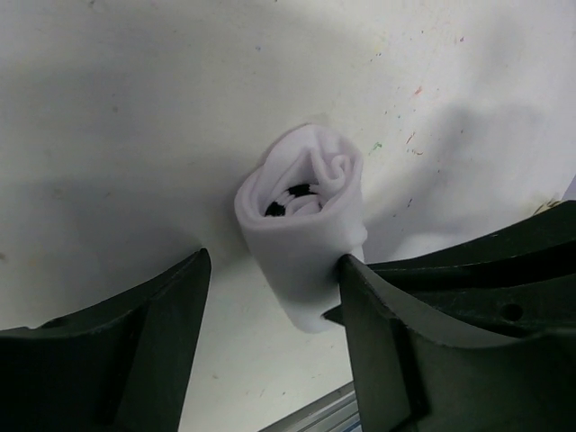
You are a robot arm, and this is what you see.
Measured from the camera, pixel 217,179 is 13.9 centimetres away.
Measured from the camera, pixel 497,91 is 25.4 centimetres away.
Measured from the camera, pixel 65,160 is 10.3 centimetres away.
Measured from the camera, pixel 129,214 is 12.3 centimetres away.
